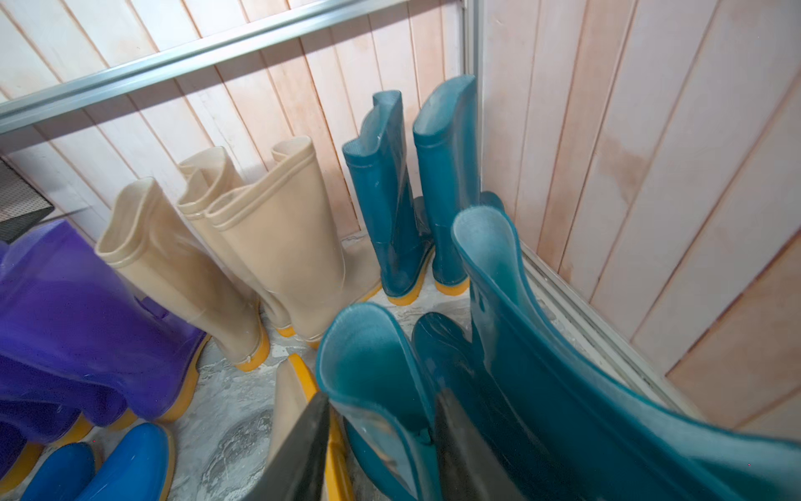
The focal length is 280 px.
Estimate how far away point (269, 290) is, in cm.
34.3
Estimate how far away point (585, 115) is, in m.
0.347
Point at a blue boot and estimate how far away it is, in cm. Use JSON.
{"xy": [374, 153], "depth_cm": 28.3}
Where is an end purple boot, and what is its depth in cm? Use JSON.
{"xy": [79, 329], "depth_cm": 30.3}
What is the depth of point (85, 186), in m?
0.494
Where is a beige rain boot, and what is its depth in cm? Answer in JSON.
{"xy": [148, 246], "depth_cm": 28.5}
